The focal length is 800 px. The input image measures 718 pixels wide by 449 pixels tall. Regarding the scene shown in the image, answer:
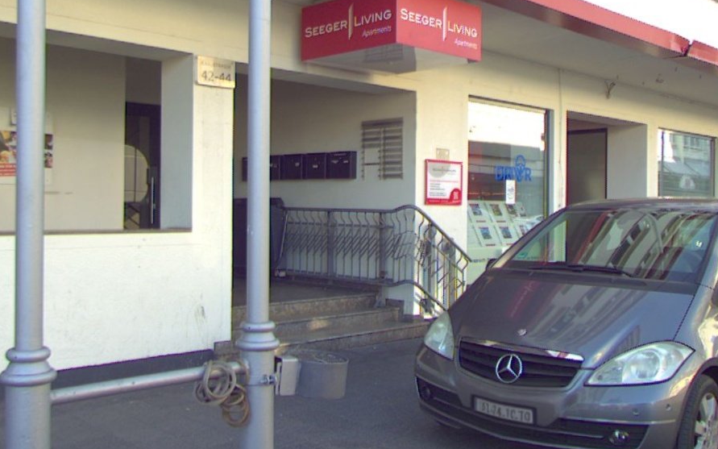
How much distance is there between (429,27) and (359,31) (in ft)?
2.01

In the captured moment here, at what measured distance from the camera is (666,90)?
45.1 ft

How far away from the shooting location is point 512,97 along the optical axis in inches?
415

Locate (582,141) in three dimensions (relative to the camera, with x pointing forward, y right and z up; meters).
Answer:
(17.65, 4.79, 1.72)

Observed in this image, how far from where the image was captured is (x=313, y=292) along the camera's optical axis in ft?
29.4

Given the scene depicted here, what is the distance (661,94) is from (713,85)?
80 cm

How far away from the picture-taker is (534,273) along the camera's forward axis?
5.26 m

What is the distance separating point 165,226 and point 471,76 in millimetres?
4536

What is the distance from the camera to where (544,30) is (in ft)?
30.3

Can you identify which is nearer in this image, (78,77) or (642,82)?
(78,77)

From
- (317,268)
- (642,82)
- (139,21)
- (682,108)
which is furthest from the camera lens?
(682,108)

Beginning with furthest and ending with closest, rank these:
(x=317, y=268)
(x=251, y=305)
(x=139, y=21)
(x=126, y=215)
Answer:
1. (x=317, y=268)
2. (x=126, y=215)
3. (x=251, y=305)
4. (x=139, y=21)

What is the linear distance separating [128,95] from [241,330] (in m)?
4.32

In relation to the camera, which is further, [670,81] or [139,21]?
[670,81]

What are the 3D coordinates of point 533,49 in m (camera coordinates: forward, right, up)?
(10.30, 2.20, 2.13)

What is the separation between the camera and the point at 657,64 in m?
11.6

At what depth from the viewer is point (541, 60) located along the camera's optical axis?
10894 millimetres

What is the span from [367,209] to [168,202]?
3060mm

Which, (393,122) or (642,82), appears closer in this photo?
(393,122)

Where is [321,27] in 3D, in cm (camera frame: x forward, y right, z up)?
(743, -35, 177)

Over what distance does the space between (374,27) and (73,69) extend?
3.35 metres

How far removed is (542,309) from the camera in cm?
489

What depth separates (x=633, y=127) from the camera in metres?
13.7
